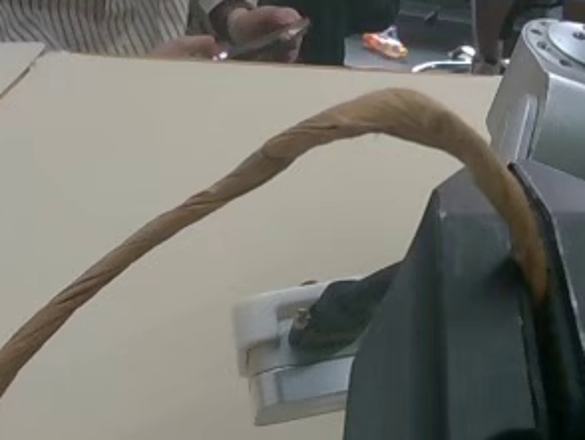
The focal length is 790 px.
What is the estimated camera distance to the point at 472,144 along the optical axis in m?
0.074

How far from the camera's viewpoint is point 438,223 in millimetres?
74

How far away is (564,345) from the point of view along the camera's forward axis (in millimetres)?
62

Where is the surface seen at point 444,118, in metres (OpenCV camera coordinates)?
(0.015, -0.010, 0.076)

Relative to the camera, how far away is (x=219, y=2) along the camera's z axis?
1.090 metres

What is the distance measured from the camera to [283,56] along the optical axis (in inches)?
39.96

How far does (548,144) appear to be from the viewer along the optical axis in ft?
0.876

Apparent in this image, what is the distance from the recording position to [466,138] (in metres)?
0.075

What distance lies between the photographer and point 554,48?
0.300 meters

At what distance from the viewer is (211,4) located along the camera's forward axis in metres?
1.088
